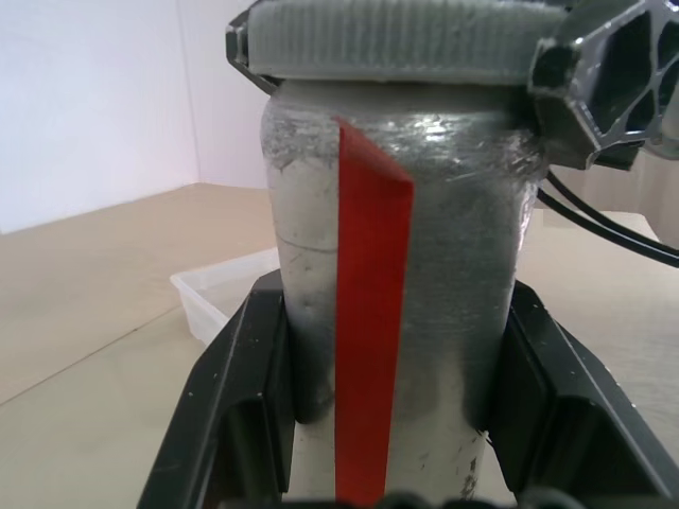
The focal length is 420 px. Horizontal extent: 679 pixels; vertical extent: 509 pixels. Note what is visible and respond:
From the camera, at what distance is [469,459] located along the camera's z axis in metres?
0.08

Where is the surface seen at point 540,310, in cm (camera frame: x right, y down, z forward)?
(3.5, 1.0, 7.3)

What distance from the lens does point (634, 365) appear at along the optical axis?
0.906ft

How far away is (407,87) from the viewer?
0.187 ft

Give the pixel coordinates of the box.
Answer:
[228, 296]

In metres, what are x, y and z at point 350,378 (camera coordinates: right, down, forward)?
(0.001, 0.020, 0.068)

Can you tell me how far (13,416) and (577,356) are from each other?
31.3cm

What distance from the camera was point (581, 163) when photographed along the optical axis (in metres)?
0.06

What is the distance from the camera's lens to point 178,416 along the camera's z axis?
0.06 m

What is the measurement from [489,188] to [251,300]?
0.04m

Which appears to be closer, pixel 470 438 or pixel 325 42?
pixel 325 42

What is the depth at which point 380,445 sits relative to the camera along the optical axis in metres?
0.07

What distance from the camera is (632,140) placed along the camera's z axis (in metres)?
0.06

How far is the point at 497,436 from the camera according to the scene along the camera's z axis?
0.07 metres

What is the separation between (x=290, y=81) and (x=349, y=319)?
0.123ft

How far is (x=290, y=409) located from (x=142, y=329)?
12.26 inches
